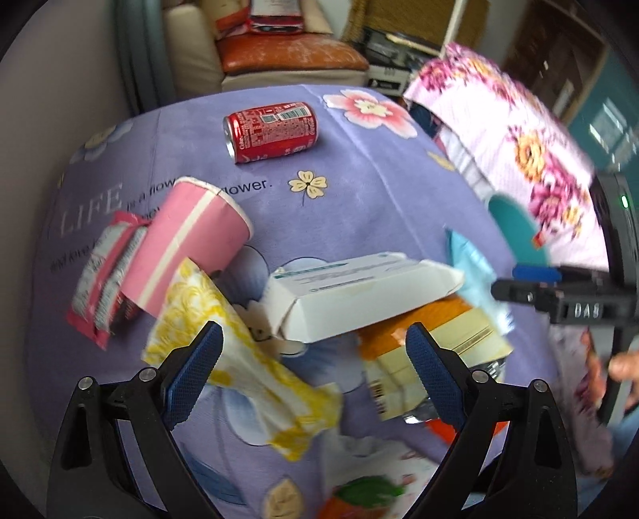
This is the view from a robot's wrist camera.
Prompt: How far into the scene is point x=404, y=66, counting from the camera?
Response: 111.2 cm

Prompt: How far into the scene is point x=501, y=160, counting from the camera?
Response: 45.4 cm

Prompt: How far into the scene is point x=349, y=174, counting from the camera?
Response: 26.0 cm

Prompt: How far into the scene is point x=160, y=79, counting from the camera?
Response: 54.3 cm

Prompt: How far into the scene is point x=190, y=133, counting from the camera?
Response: 26.4 cm

